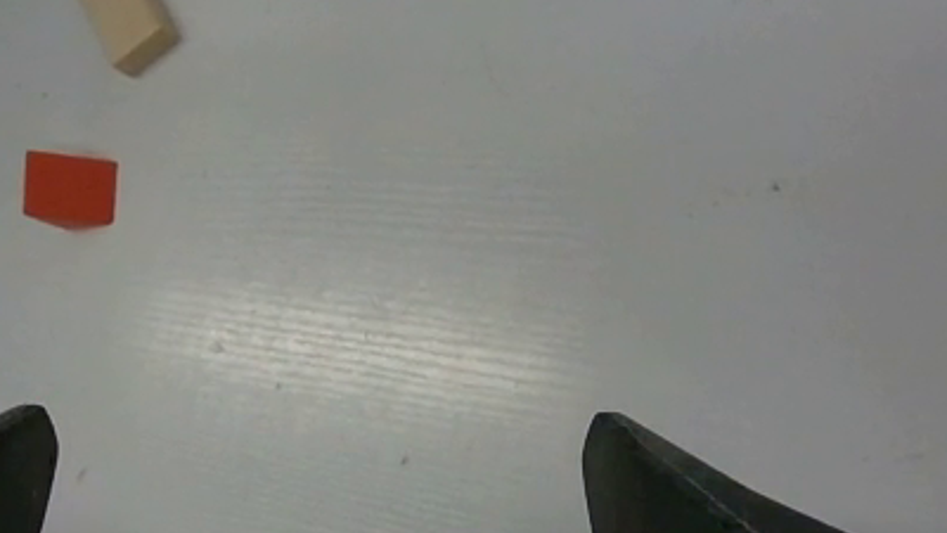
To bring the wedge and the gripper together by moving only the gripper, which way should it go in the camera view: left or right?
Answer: left
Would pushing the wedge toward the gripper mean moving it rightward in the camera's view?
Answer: yes
